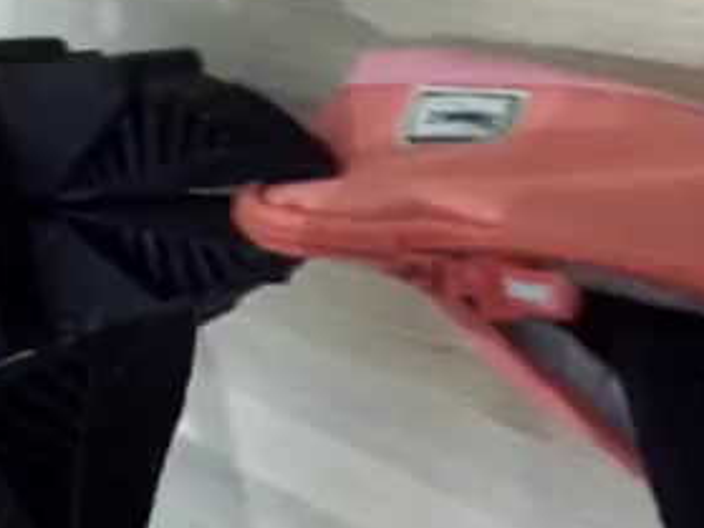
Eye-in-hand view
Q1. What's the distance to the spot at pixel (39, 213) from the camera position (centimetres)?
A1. 29.6

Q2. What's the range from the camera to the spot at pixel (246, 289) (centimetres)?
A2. 28.4

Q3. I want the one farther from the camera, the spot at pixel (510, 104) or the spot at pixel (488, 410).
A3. spot at pixel (488, 410)

